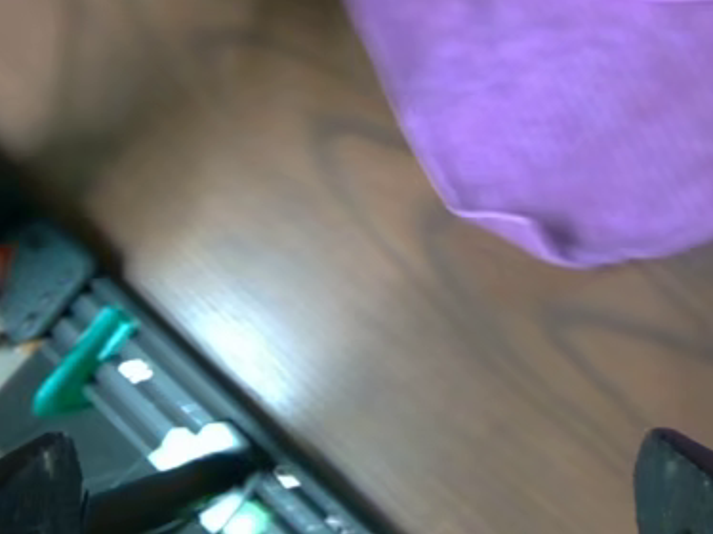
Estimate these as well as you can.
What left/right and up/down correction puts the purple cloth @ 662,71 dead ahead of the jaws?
19.4 centimeters right, then 1.5 centimeters up
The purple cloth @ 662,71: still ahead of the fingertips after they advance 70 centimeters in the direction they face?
nope
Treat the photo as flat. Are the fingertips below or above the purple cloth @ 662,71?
below
